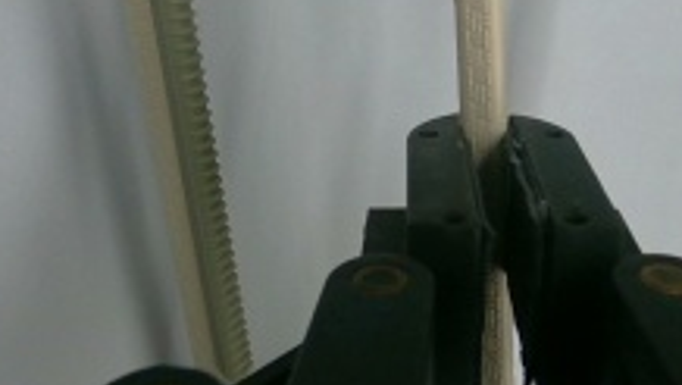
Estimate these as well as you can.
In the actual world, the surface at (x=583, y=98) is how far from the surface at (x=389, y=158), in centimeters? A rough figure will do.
7
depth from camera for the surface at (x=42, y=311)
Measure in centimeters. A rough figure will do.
14
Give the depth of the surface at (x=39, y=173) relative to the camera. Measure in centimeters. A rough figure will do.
13
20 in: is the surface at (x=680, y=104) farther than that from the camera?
No
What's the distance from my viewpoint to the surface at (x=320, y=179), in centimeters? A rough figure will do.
16
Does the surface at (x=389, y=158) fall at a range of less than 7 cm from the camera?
No
